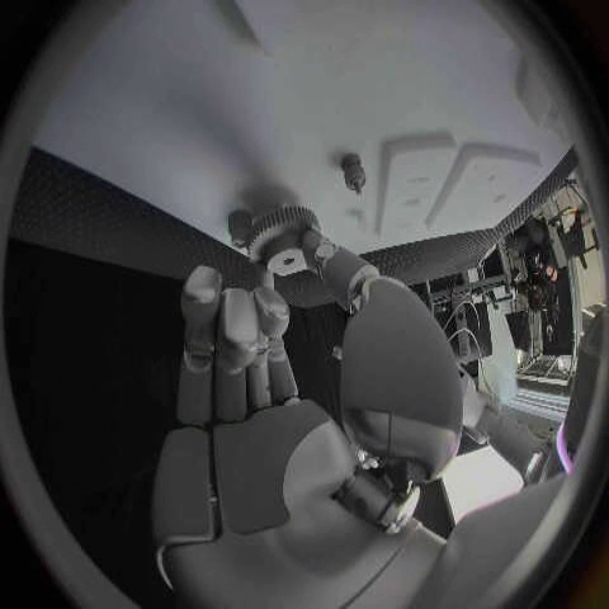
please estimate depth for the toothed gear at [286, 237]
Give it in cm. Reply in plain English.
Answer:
From the viewpoint of this photo, the toothed gear at [286, 237] is 11.6 cm away.
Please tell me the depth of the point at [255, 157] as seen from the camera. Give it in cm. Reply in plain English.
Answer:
In this image, the depth of the point at [255, 157] is roughly 8.8 cm.
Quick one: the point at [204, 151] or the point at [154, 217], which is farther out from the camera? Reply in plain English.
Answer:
As for the point at [154, 217] and the point at [204, 151], the farther away is the point at [154, 217].
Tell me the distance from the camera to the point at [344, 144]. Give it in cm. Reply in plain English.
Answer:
The point at [344, 144] is at a depth of 8.5 cm.
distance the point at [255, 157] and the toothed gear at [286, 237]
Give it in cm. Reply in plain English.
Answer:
From the point at [255, 157] to the toothed gear at [286, 237] it is 4.8 cm.
